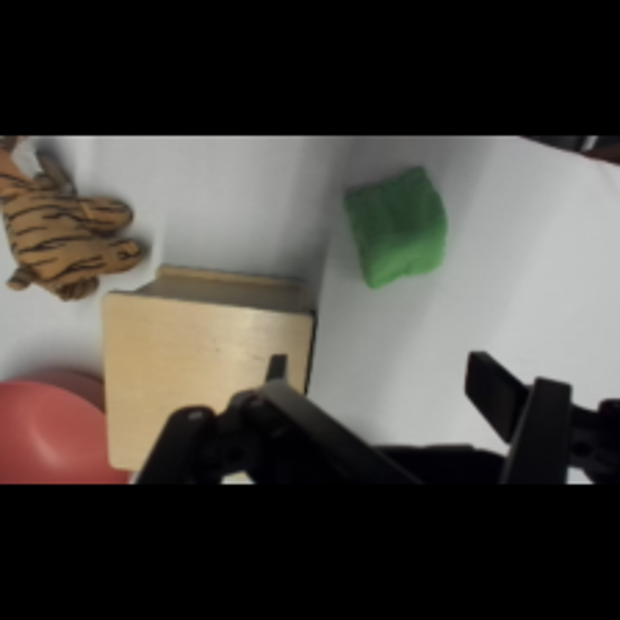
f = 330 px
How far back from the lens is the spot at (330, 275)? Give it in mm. 341
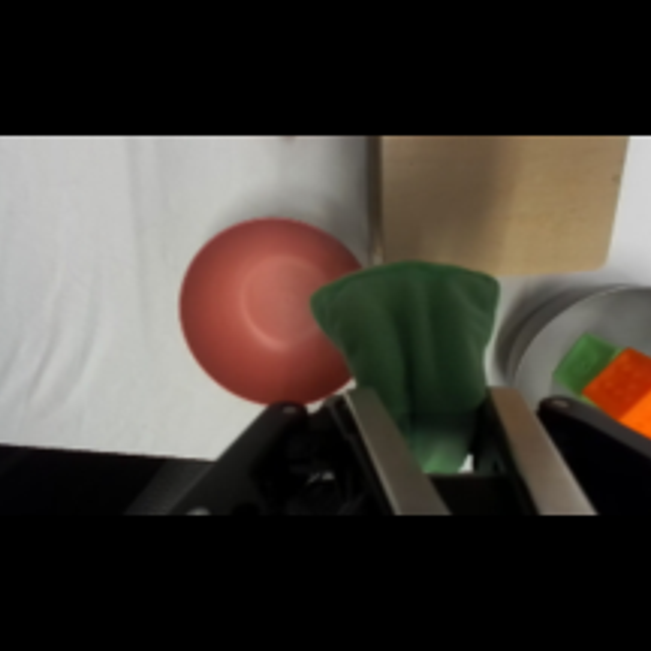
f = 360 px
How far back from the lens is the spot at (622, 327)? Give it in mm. 362
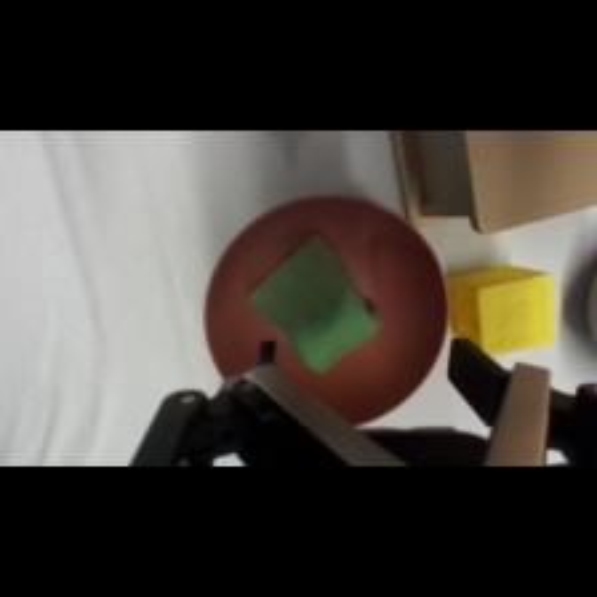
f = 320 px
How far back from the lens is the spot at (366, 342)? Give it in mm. 284
